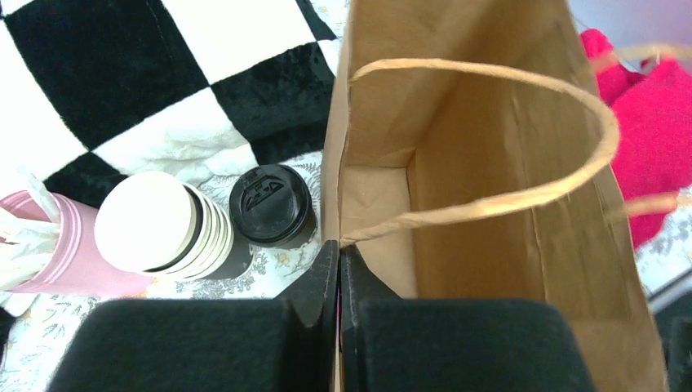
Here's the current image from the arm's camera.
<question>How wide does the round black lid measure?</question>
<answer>8.7 centimetres</answer>
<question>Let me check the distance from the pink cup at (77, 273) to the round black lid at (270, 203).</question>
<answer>21.7 centimetres</answer>
